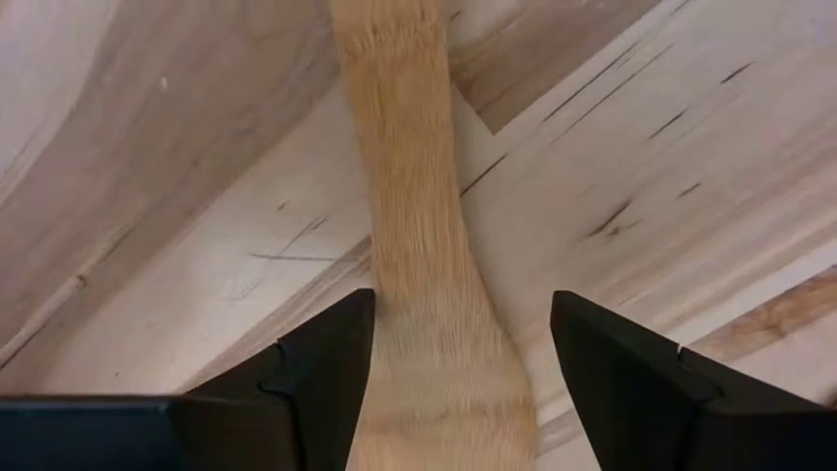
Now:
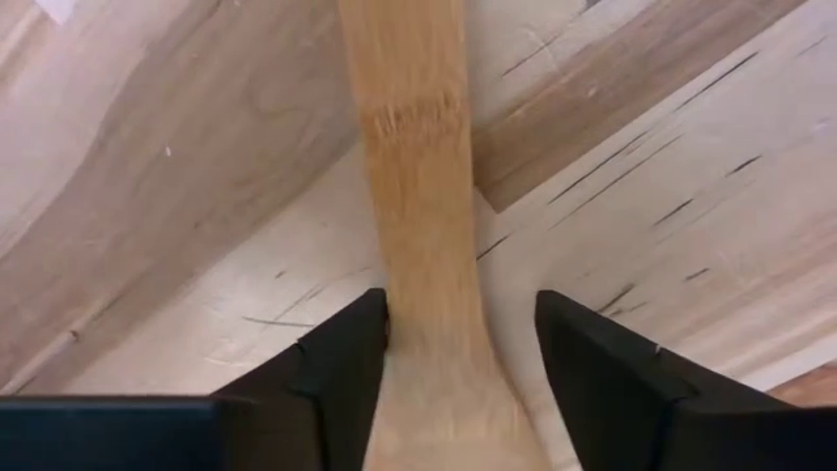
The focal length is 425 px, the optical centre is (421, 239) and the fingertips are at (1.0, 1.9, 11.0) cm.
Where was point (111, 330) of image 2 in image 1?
[117, 273]
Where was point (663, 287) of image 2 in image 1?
[658, 203]
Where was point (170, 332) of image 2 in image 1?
[176, 274]
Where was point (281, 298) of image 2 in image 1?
[284, 232]
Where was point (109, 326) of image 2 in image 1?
[114, 269]
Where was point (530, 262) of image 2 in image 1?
[526, 184]
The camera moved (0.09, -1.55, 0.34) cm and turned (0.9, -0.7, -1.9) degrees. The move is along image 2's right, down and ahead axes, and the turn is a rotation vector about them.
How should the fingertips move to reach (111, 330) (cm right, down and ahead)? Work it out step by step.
Same point in image 1: (117, 273)
Lens distortion: small
Without the rotation = (117, 273) rotated by (-0.9, 0.7, 1.9) degrees = (123, 269)
Shift in y = 269 - 330 = -61 px
Pixels from centre = 269 - 239 = 30 px
Depth = (focal length * move down - pixels from centre * move ahead) / shift = (425 * (-1.55) - 30 * 0.34) / (-61) = (-658.75 - 10.2) / (-61) = -668.95 / (-61) = 11.0 cm
Right of the camera = (x - centre x) * depth / focal length = (111 - 421) * 11.0 / 425 = -8.0 cm
Down from the camera = (y - centre y) * depth / focal length = (330 - 239) * 11.0 / 425 = 2.4 cm
Offset = (right, down, depth) - fingertips = (-8.0, 2.4, 11.0) - (1.0, 1.9, 11.0) = (-9.0, 0.5, 0.0) cm
Would the fingertips close on that exact spot? no
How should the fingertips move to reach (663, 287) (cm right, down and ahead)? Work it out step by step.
Same point in image 1: (658, 203)
Lens distortion: small
Without the rotation = (658, 203) rotated by (-0.9, 0.7, 1.9) degrees = (666, 217)
Shift in y = 217 - 287 = -70 px
Pixels from centre = 217 - 239 = -22 px
Depth = (focal length * move down - pixels from centre * move ahead) / shift = (425 * (-1.55) - (-22) * 0.34) / (-70) = (-658.75 - (-7.48)) / (-70) = -651.27 / (-70) = 9.3 cm
Right of the camera = (x - centre x) * depth / focal length = (663 - 421) * 9.3 / 425 = 5.3 cm
Down from the camera = (y - centre y) * depth / focal length = (287 - 239) * 9.3 / 425 = 1.1 cm
Offset = (right, down, depth) - fingertips = (5.3, 1.1, 9.3) - (1.0, 1.9, 11.0) = (4.3, -0.8, -1.7) cm
Would the fingertips close on that exact spot? maybe
